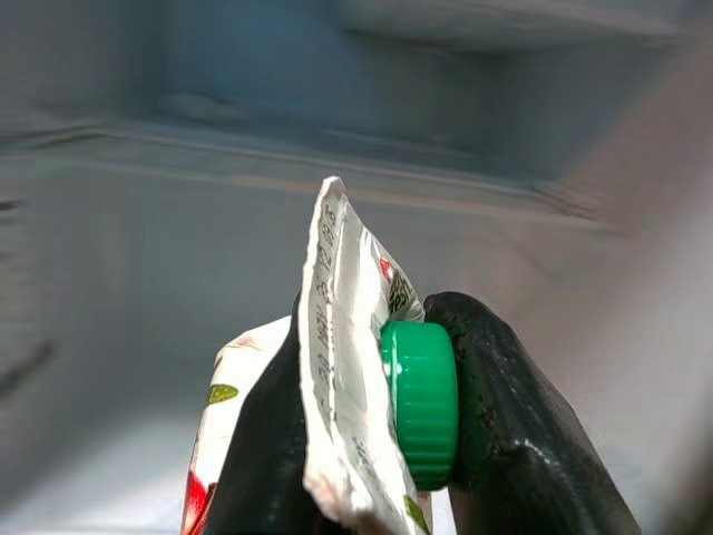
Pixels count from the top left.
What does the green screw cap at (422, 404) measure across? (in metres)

0.010 metres

